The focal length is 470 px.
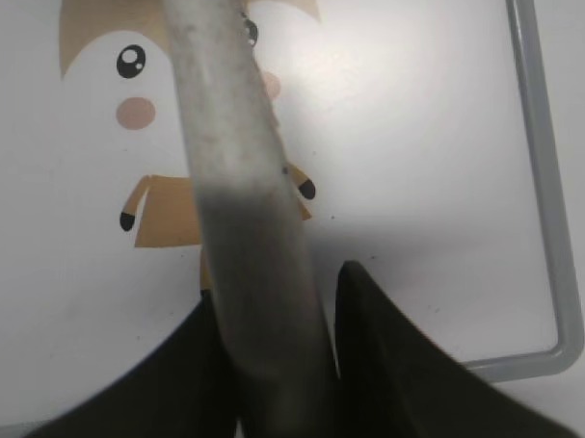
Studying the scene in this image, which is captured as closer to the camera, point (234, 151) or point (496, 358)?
point (234, 151)

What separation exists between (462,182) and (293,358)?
0.314 feet

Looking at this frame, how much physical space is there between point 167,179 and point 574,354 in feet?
0.474

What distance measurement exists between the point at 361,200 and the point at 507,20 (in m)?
0.070

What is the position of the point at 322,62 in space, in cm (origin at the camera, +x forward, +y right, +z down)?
(15.0, 1.0, -5.0)

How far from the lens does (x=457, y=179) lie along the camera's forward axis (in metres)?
0.150

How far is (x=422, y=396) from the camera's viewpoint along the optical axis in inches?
2.64

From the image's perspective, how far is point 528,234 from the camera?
14.9 cm

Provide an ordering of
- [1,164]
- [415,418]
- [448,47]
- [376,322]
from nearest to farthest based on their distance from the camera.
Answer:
1. [415,418]
2. [376,322]
3. [448,47]
4. [1,164]

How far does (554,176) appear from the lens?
147 millimetres

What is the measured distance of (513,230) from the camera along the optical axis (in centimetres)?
15.0

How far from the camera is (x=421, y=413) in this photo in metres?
0.063

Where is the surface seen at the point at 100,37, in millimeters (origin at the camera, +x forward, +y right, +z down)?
(158, -64, -61)

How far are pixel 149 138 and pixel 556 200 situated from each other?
13.3cm

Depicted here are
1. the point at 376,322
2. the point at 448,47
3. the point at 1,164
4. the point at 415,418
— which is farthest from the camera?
the point at 1,164

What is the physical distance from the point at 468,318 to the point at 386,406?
9.7 centimetres

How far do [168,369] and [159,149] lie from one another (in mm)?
100

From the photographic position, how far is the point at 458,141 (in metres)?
0.148

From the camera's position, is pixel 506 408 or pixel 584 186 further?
pixel 584 186

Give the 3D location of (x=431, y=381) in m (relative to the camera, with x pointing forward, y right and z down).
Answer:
(0.071, 0.021, 0.024)

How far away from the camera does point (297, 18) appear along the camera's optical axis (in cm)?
15.0

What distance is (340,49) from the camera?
0.489ft
